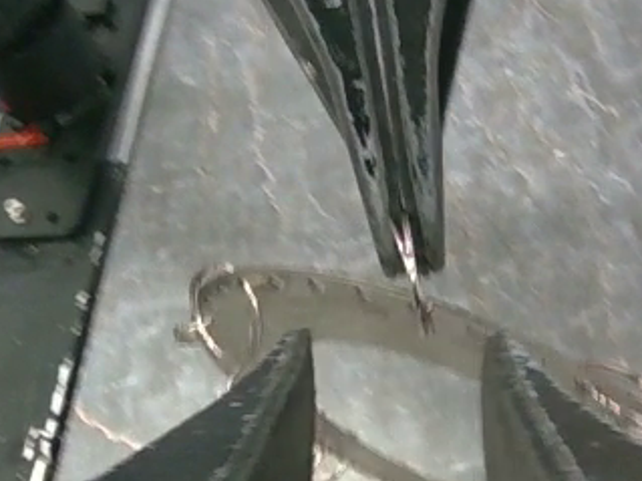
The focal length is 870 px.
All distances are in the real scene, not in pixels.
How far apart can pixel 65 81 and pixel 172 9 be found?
103mm

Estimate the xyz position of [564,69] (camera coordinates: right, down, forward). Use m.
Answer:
(0.132, -0.092, 0.458)

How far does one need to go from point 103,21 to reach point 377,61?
43.6 cm

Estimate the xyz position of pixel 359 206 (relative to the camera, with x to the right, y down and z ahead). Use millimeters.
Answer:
(20, -17, 439)

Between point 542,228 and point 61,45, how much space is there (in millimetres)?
266

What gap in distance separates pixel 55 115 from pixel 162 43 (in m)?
0.085

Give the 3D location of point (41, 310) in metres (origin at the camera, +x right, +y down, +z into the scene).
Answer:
(-0.137, 0.035, 0.445)

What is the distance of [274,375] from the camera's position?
12.0 cm

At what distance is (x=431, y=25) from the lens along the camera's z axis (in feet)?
0.456

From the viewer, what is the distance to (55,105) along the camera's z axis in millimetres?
488

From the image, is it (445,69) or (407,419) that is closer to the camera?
(445,69)

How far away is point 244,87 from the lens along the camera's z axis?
0.504 m

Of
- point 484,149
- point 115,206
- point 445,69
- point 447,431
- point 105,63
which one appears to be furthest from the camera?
point 105,63

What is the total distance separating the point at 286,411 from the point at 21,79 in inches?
15.75

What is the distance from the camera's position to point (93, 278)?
1.480 ft

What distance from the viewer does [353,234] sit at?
0.430 m

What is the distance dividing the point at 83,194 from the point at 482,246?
0.211 meters

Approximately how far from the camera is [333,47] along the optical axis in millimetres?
141

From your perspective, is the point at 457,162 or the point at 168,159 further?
the point at 168,159

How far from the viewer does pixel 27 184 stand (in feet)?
1.585

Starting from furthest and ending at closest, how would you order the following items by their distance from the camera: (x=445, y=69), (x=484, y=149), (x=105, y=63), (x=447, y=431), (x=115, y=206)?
(x=105, y=63)
(x=115, y=206)
(x=484, y=149)
(x=447, y=431)
(x=445, y=69)

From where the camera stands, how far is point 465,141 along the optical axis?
44.6 cm

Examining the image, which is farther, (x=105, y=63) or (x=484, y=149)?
(x=105, y=63)
